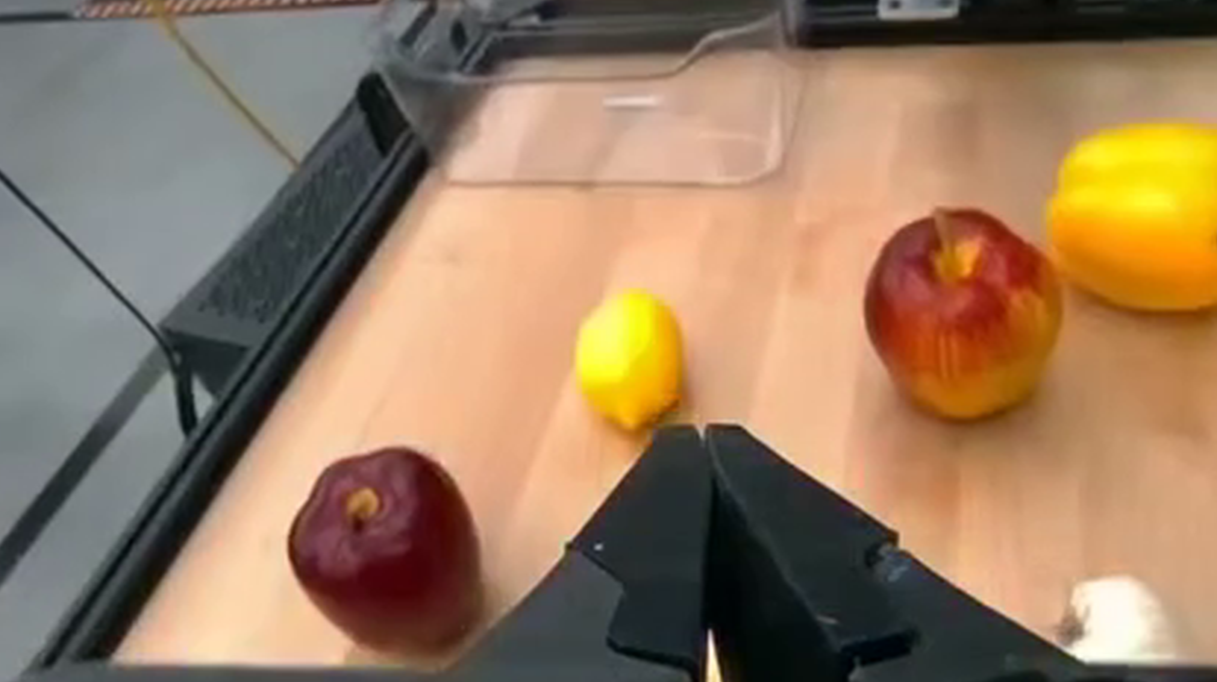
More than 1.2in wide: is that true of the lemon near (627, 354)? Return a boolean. true
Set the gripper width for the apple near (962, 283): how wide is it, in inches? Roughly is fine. 3in
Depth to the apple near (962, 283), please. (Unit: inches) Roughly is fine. 14in
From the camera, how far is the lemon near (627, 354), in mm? 428mm
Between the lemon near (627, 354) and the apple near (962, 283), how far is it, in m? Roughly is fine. 0.15m
